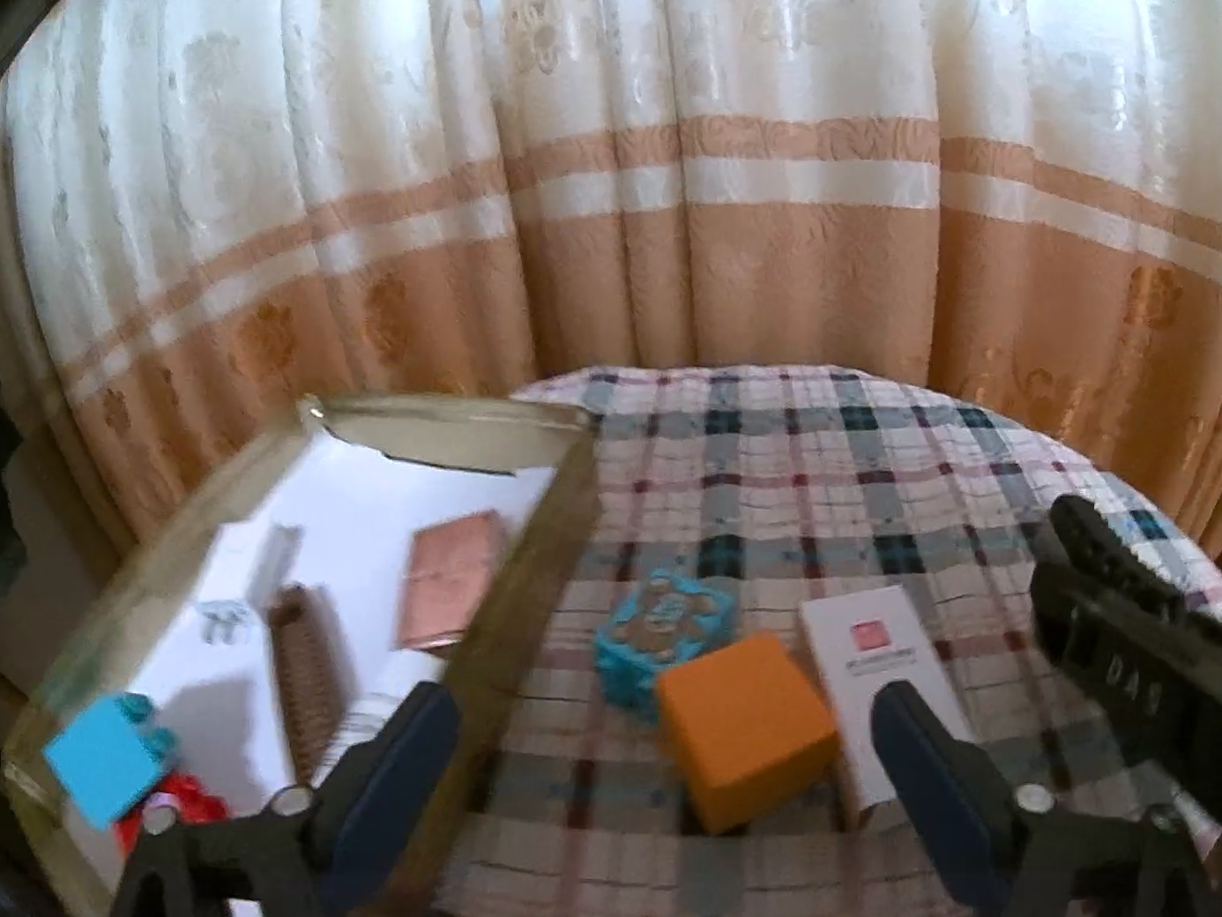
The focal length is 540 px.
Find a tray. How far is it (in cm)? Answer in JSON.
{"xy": [538, 544], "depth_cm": 19.0}
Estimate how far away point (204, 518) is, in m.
0.208
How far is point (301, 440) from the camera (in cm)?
27.3
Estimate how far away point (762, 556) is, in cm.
23.2
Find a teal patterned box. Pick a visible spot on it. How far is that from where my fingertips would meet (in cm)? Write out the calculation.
Where the fingertips would meet: at (661, 678), depth: about 13.1 cm
Teal patterned box: at (666, 632), depth: about 16.8 cm
Ahead = object depth - fingertip depth = 16.8 - 13.1 = 3.7 cm
Right of the fingertips: about 0.1 cm
Down from the fingertips: about -0.5 cm
Distance = sqrt(ahead^2 + right^2 + down^2) = sqrt(3.7^2 + 0.1^2 + (-0.5)^2) = 3.7 cm
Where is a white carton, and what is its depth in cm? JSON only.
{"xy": [882, 667], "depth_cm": 15.4}
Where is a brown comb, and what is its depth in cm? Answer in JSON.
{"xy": [304, 685], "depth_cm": 16.3}
